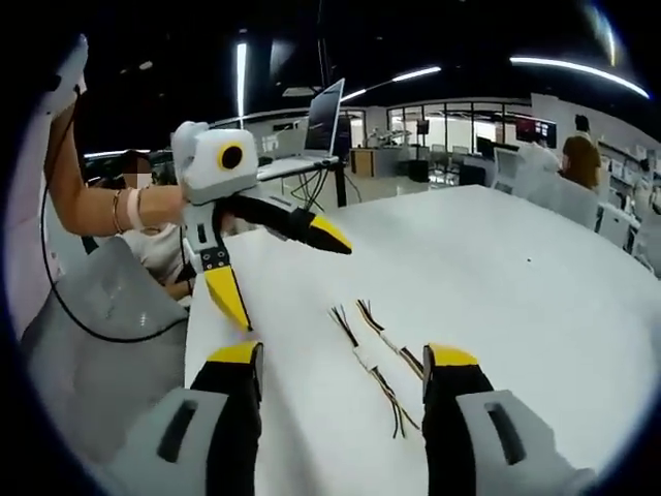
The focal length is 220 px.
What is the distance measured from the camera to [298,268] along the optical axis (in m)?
0.377

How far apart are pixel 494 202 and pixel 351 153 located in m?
4.706

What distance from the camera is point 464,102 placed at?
145.83 inches

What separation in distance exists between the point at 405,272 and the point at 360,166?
4787 millimetres

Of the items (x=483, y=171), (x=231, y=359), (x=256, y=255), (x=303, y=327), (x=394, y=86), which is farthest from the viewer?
(x=394, y=86)

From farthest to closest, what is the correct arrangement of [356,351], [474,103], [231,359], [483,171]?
[474,103] > [483,171] > [356,351] > [231,359]

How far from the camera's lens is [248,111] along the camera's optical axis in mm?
4611

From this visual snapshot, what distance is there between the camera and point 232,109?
4223mm

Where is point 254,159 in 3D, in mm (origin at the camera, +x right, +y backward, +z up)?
(-80, -189, 87)

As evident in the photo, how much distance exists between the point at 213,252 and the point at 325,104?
64.7cm

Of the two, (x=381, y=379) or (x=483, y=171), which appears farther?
(x=483, y=171)

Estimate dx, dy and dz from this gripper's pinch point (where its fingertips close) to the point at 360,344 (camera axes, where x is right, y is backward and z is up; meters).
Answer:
(0.016, -0.097, -0.052)

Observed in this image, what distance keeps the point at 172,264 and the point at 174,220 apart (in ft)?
2.050

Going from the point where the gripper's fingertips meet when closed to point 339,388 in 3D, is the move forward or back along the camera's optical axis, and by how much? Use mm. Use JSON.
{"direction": "forward", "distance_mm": 51}

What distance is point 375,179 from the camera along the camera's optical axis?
446.5 cm

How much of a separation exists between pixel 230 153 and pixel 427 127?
15.763 feet

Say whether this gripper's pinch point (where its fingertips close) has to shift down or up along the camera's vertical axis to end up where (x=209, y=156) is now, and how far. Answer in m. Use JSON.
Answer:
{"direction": "up", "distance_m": 0.133}

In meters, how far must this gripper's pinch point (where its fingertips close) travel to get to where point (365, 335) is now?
0.120

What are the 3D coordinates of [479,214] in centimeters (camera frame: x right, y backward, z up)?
(43.5, -55.2, 10.4)

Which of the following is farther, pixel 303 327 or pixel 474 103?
pixel 474 103

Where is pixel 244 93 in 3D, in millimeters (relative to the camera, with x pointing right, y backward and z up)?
(-2075, -3629, 3487)

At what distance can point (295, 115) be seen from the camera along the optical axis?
5.020m

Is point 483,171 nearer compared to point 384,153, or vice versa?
point 483,171

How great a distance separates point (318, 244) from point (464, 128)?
5.713m

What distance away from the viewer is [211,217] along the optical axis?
0.171 m

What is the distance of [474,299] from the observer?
0.260 meters

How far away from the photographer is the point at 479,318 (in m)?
0.227
